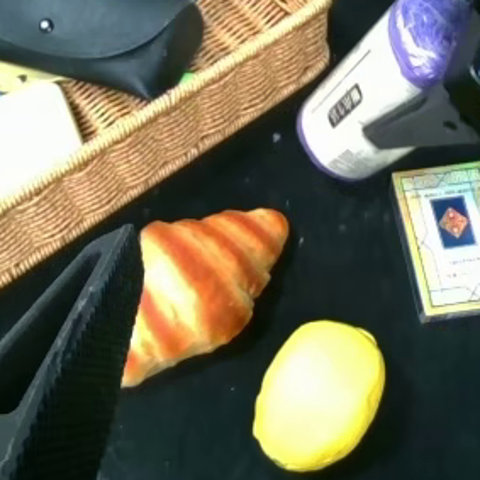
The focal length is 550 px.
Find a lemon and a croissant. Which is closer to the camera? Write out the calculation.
Lemon: at (323, 384), depth ≈ 26.6 cm
Croissant: at (211, 256), depth ≈ 30.5 cm
Compare the depths: 26.6 < 30.5
Closer: lemon
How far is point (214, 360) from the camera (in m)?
0.325
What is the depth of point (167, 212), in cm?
36.7
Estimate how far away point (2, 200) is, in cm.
29.3
